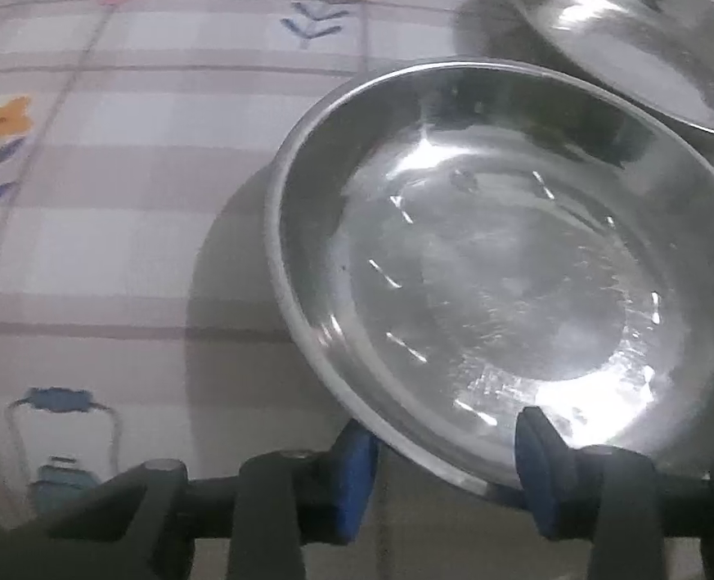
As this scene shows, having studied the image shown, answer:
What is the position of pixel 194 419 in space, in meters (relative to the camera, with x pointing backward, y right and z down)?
(-0.182, -0.051, 0.040)

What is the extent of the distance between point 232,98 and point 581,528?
0.24m

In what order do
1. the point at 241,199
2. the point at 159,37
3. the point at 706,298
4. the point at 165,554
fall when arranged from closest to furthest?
the point at 165,554, the point at 706,298, the point at 241,199, the point at 159,37

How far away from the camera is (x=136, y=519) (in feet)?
0.26

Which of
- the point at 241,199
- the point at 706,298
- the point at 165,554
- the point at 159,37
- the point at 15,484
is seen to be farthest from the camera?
the point at 159,37

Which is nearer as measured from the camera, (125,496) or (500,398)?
(125,496)

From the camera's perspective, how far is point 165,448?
17.6 cm

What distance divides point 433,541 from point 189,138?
0.18m

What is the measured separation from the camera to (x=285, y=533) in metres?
0.08

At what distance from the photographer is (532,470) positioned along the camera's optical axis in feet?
0.37

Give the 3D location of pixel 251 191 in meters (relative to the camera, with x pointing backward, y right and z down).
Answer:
(-0.236, -0.042, -0.038)

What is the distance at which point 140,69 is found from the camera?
275 mm

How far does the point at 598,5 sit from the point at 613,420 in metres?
0.31

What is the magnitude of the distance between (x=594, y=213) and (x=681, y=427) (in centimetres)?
9.0

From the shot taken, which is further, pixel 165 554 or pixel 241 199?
pixel 241 199

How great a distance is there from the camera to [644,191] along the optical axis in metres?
0.22

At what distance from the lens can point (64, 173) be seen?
0.23m

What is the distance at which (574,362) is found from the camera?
183 mm

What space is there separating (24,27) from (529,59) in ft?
0.96

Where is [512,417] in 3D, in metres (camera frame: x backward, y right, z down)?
(-0.170, 0.044, 0.037)

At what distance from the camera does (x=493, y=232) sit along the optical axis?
0.21 metres

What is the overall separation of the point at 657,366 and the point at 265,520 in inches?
6.01

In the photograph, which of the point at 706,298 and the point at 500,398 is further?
the point at 706,298
